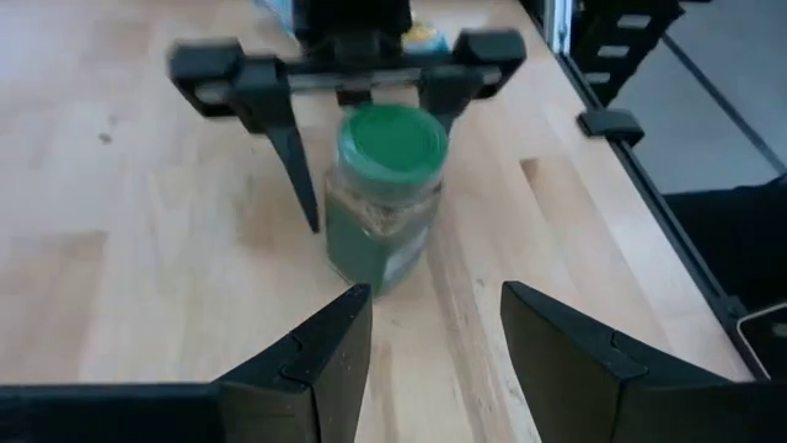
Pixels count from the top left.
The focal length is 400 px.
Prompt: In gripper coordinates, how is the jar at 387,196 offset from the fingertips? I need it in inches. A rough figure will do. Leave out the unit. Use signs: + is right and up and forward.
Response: -1, +1, +2

